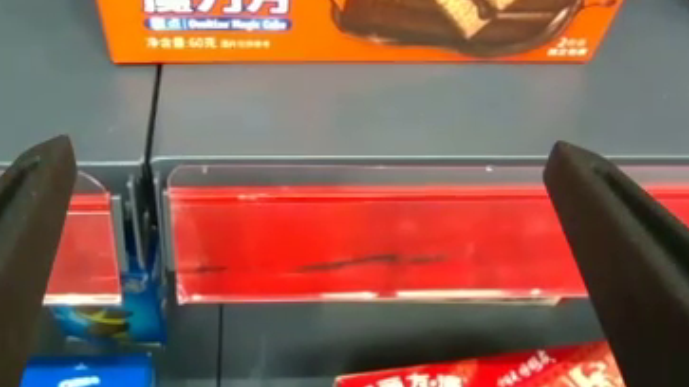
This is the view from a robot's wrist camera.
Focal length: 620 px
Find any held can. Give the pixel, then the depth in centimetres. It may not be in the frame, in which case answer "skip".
skip
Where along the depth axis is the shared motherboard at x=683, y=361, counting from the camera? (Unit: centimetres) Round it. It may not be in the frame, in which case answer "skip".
skip
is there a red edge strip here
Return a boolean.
True
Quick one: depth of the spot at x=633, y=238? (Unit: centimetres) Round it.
10cm
